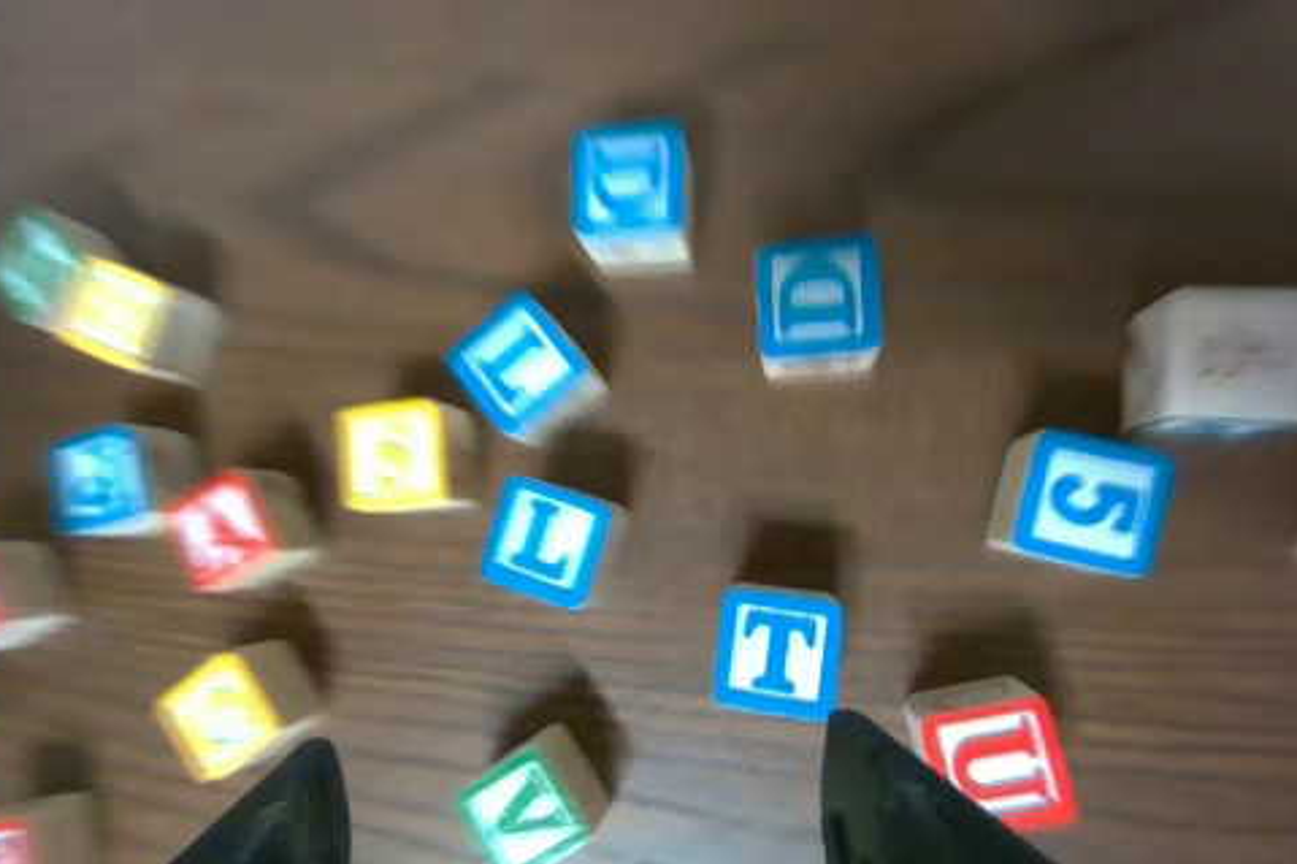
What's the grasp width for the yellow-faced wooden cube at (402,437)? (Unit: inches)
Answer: 1.5 inches
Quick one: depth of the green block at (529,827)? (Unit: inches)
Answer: 9.4 inches
